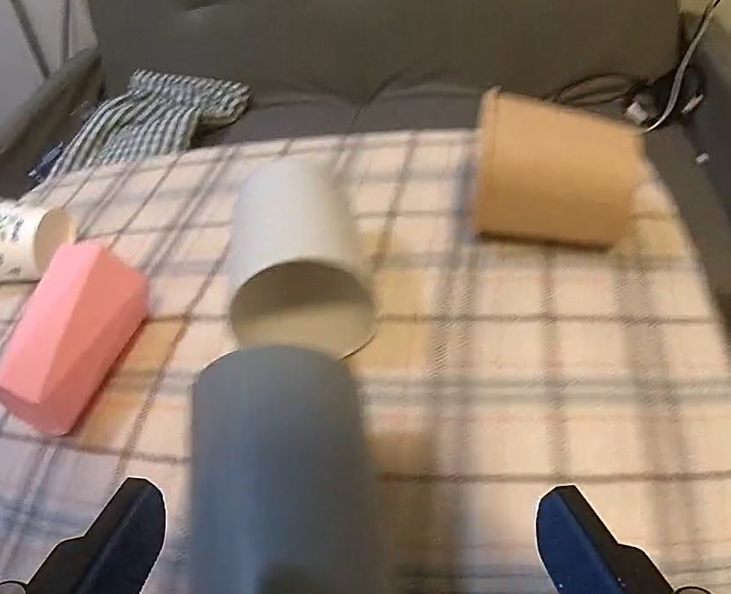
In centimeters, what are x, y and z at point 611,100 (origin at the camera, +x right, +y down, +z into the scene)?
(43.4, -35.6, 84.1)

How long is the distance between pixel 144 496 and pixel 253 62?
3.333ft

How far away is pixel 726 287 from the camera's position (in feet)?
1.798

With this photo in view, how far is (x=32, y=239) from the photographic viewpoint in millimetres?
325

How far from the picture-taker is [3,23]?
1084mm

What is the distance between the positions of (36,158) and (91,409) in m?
0.890

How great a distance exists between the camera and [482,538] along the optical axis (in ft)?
0.639

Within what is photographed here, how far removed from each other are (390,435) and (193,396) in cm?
9.1

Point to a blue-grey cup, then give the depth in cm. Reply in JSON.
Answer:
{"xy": [280, 505], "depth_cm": 14.9}

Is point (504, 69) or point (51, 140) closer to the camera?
point (504, 69)

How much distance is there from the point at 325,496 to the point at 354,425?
0.112 ft

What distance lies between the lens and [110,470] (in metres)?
0.238

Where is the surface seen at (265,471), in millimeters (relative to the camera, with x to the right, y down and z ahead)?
(-31, 53, 157)

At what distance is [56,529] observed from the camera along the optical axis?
0.215 meters

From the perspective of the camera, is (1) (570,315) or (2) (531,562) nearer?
(2) (531,562)

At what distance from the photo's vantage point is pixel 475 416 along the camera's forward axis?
0.237 metres

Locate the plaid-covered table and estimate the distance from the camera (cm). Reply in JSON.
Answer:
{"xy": [527, 347], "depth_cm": 26.1}

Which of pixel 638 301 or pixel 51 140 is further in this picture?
pixel 51 140

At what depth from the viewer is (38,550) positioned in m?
0.207
